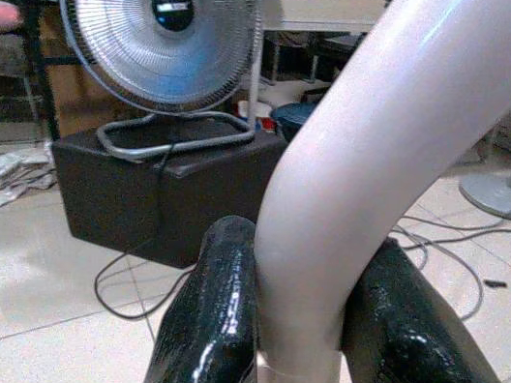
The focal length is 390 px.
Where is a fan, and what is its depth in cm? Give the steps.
Position in the image: (169, 44)
Edges: (87, 69), (249, 69)
Apparent size = 249 − 87 = 162 px
Real size ≈ 35.5 cm
Distance from the camera = focal length × real size ÷ apparent size = 390 × 35.5 ÷ 162 = 85.5 cm
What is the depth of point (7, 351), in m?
0.770
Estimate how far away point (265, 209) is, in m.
0.072
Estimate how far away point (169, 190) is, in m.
0.877
